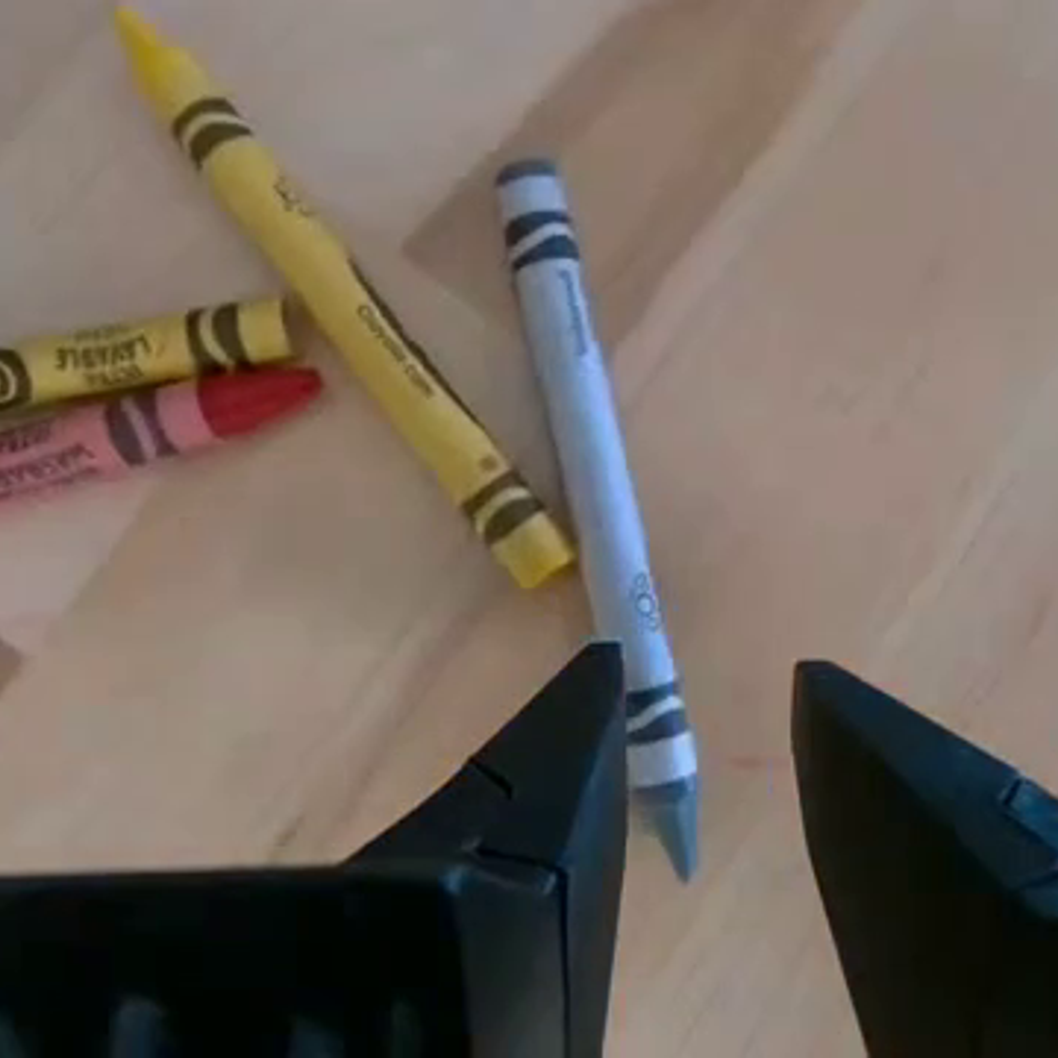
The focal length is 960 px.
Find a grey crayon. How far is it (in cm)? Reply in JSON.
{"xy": [592, 474], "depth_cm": 12.1}
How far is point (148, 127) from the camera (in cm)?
12.7
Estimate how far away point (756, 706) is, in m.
0.12
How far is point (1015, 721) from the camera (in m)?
0.13
